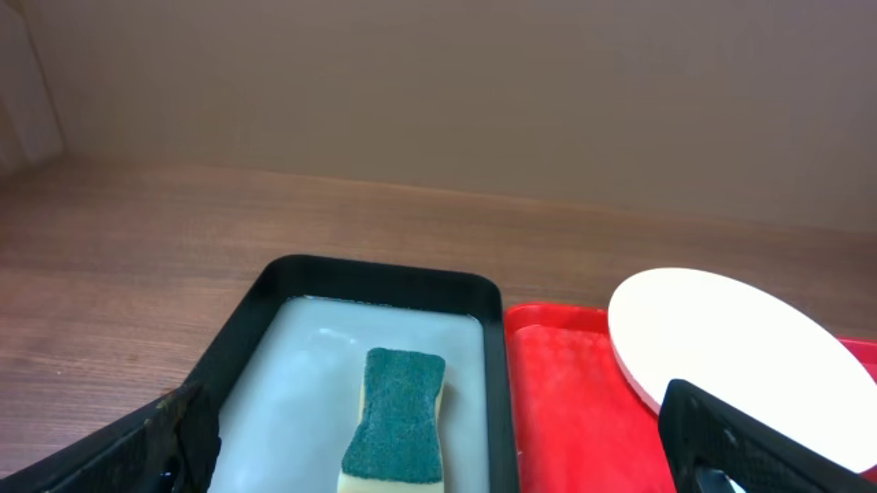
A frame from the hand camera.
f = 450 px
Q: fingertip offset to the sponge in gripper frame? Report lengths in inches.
1.0 left / 5.1 down / 3.4 forward

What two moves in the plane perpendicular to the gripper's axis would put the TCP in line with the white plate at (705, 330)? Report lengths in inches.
8.9 right / 6.2 down

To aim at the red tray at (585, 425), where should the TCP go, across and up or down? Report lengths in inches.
3.9 right / 6.5 down

